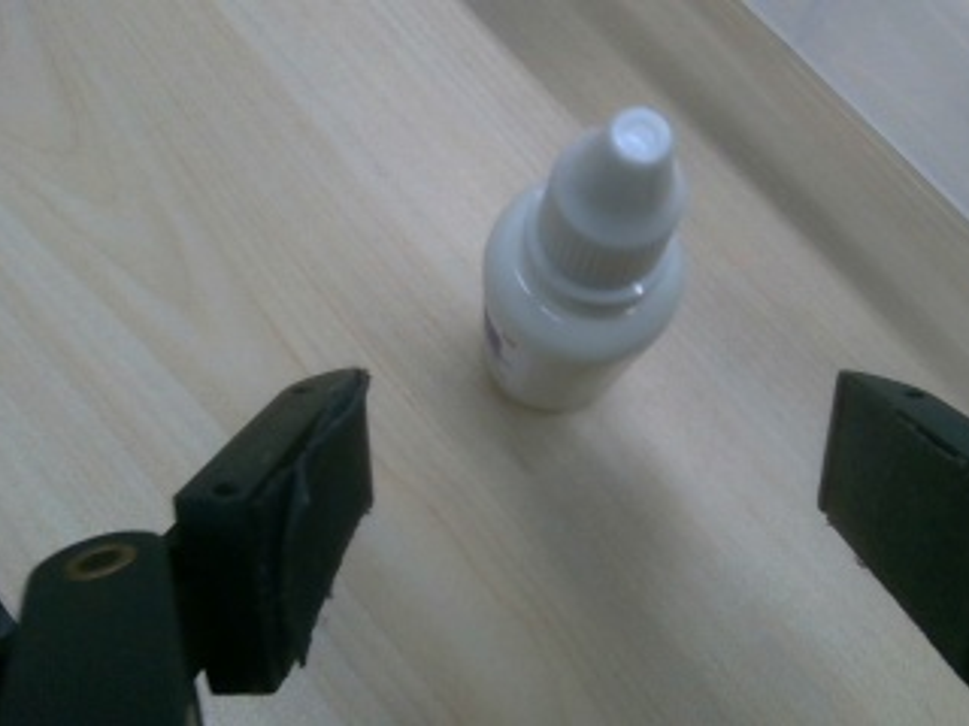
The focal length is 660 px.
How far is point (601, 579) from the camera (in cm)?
13.6
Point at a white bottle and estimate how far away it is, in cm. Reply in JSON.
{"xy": [582, 264], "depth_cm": 8.1}
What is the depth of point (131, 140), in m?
0.149
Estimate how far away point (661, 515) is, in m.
0.140
